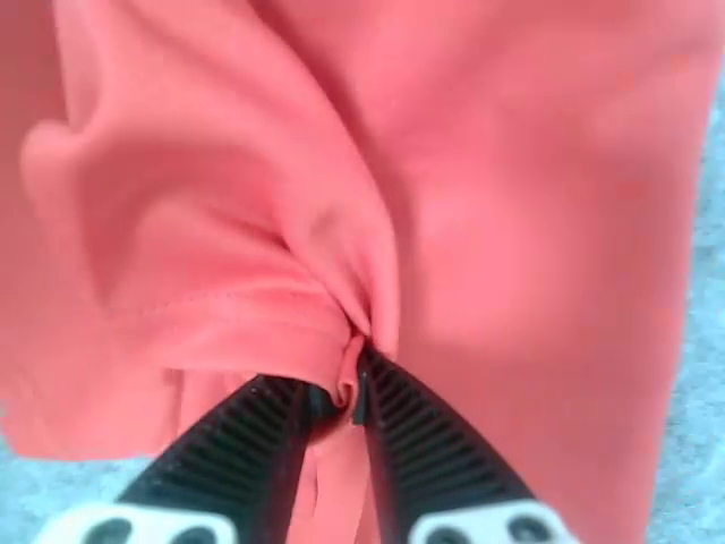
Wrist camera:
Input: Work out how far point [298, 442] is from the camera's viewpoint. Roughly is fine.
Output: 10 cm.
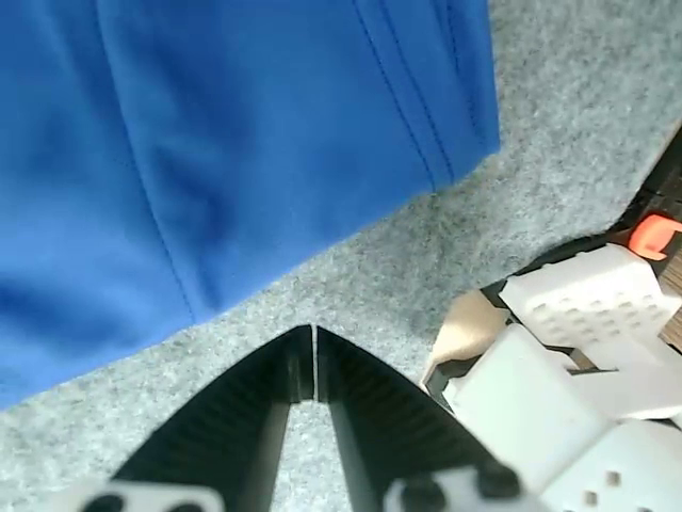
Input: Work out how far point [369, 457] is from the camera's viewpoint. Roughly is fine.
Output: 9 cm.
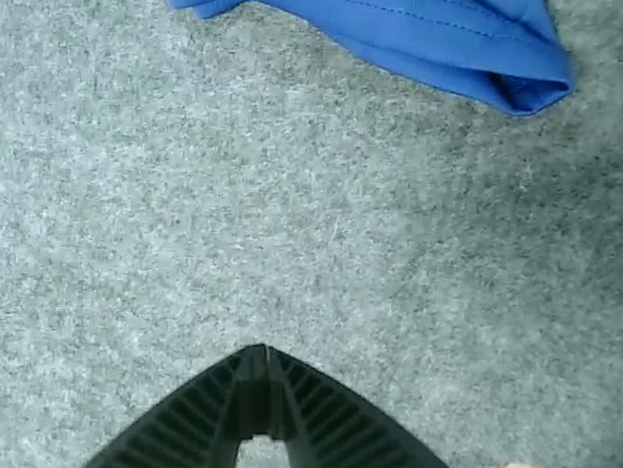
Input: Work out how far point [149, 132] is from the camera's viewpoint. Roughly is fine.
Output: 23 cm.
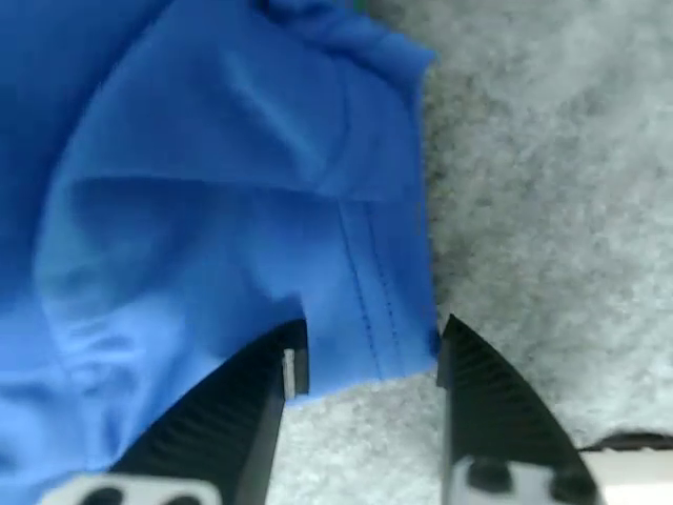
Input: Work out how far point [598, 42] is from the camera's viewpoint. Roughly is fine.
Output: 10 cm.
